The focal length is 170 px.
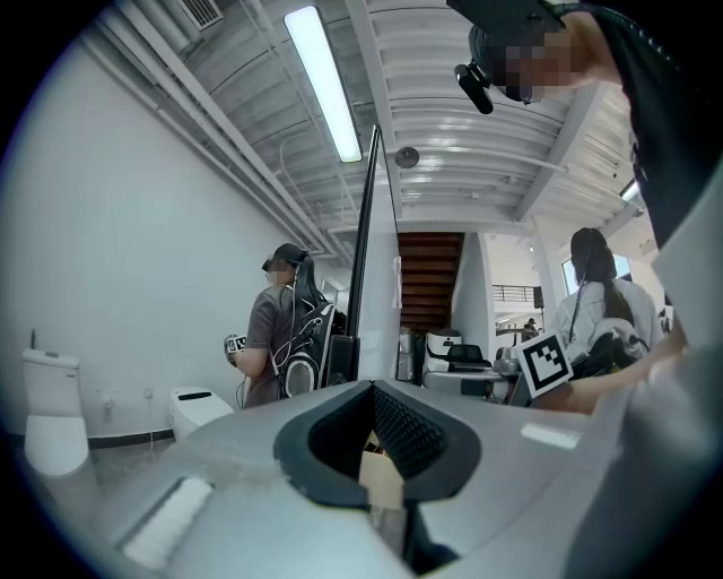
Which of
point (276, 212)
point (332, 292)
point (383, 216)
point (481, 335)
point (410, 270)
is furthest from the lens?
point (332, 292)

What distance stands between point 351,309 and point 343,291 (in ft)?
12.299

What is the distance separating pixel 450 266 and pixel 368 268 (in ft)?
9.446

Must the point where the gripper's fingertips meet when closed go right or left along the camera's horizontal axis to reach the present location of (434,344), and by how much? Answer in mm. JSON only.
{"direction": "right", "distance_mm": 1022}

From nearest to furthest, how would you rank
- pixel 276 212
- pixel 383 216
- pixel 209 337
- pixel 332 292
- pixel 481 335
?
1. pixel 383 216
2. pixel 209 337
3. pixel 481 335
4. pixel 276 212
5. pixel 332 292

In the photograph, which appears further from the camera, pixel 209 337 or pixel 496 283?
pixel 496 283

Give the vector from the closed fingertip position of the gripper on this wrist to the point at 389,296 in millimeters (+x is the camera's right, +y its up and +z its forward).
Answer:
(75, 37, 505)

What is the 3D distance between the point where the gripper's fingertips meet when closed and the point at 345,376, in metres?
0.101

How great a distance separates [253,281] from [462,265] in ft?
10.624

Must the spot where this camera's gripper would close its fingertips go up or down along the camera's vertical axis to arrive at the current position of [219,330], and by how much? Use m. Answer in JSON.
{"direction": "down", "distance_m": 0.390}

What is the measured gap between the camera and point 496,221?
5.968 feet

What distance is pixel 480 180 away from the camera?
156.8 centimetres

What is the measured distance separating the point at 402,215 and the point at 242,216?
214.4 centimetres

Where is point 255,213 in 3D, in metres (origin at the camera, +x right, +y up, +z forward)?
(-1.585, 1.139, 2.071)

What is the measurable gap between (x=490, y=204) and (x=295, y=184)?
2644 mm

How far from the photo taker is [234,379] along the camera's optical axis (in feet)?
5.469

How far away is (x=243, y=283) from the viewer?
1.941 metres

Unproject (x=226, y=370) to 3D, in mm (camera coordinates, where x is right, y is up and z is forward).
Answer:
(-1668, -932, 1593)

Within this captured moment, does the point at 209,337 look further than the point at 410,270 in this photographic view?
No

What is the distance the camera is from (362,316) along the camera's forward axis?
10.16 inches

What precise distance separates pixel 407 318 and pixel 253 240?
3.100m

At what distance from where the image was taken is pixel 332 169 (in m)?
1.734

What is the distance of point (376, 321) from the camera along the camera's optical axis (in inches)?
15.13

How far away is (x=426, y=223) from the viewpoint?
2096mm

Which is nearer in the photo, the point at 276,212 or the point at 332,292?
the point at 276,212

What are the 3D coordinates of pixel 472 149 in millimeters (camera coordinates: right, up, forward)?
(924, 1240, 1077)

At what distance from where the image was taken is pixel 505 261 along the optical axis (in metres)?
2.800
